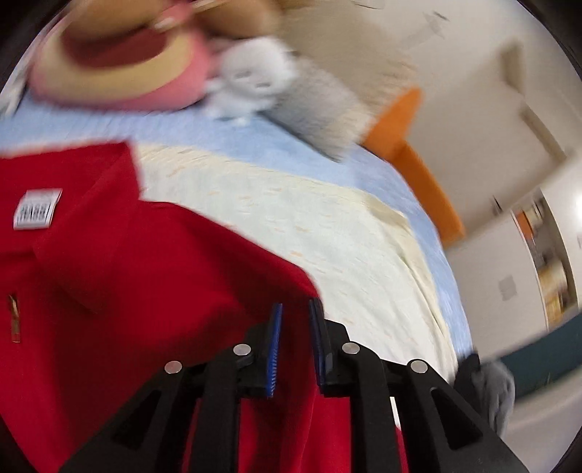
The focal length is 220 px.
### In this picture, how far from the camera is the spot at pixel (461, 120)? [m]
1.410 m

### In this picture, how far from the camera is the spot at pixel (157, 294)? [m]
0.124 m

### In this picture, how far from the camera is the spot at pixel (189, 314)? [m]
0.130 m

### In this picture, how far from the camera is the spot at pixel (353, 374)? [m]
0.066 m

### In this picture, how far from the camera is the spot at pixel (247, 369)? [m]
0.069 m

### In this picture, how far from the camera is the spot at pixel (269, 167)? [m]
0.307 m

